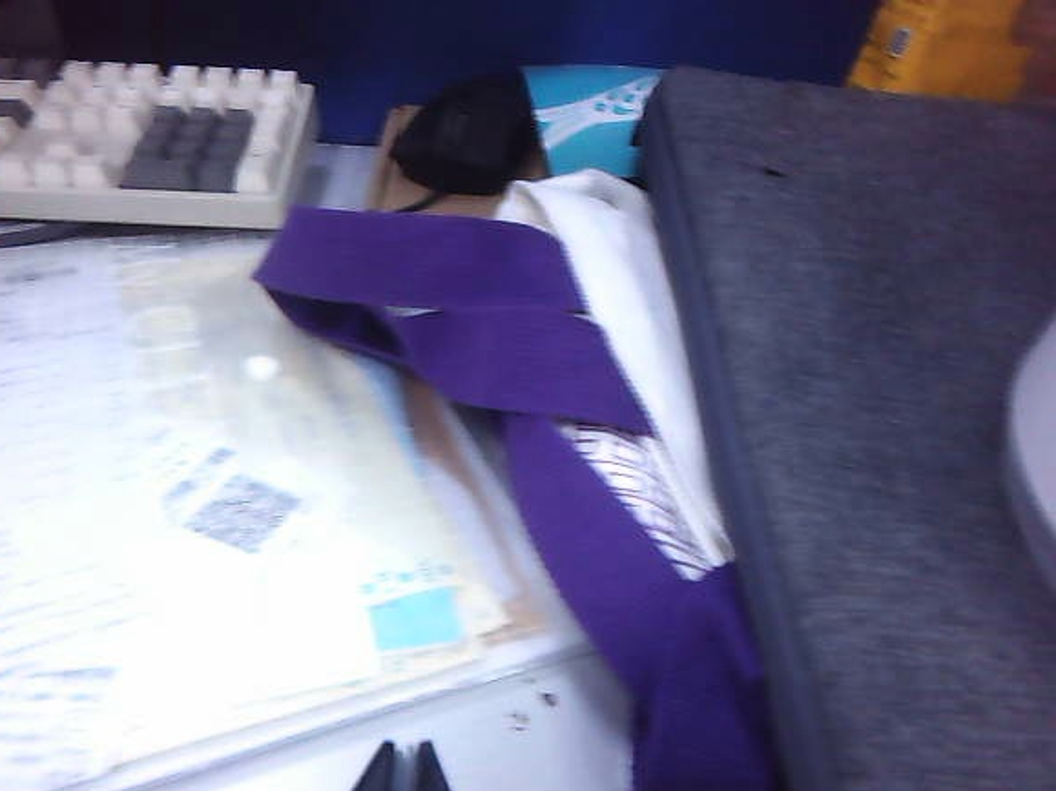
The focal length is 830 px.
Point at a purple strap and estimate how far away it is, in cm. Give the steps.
Pixel: (506, 350)
Edge pixels: (373, 214), (776, 771)
Size in pixels = √((776 - 373)² + (771 - 214)²) = 688 px
Actual size ≈ 20.8 cm
Distance from the camera = focal length × actual size / size in pixels = 830 × 20.8 / 688 = 25.1 cm
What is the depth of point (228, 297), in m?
0.385
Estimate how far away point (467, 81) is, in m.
0.512
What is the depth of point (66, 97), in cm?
47.1
